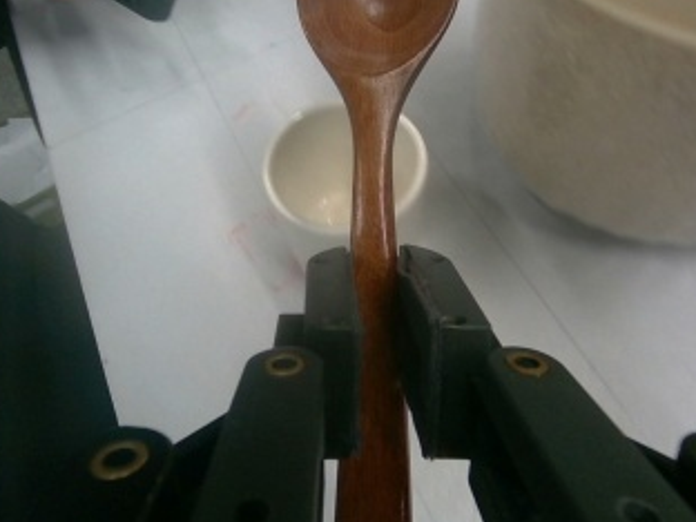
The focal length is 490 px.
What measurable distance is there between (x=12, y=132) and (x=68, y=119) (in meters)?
0.94

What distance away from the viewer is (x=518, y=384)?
2.59 inches

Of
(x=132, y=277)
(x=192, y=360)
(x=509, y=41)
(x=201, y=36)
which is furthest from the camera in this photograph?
(x=201, y=36)

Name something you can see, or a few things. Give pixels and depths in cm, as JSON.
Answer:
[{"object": "spoon", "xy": [375, 195], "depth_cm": 10.8}, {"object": "cup", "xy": [311, 179], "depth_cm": 22.3}]

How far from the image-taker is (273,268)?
0.25m

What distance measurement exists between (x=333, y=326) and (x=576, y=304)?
0.604ft

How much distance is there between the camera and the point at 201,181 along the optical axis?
0.27 metres

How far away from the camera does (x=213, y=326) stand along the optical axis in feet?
0.78

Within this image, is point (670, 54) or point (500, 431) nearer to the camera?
point (500, 431)

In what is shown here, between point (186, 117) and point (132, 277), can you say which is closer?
point (132, 277)

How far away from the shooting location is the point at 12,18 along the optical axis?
341 mm

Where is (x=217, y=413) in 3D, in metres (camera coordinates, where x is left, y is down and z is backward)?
(0.060, 0.070, -0.219)

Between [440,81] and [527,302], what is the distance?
0.463ft

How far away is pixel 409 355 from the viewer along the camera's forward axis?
3.40 inches

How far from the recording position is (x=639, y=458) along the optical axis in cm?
5.4

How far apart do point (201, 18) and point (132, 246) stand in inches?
6.79

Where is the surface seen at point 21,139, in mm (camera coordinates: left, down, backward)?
(712, -265, -1024)

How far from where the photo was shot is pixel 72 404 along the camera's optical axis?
0.29 m
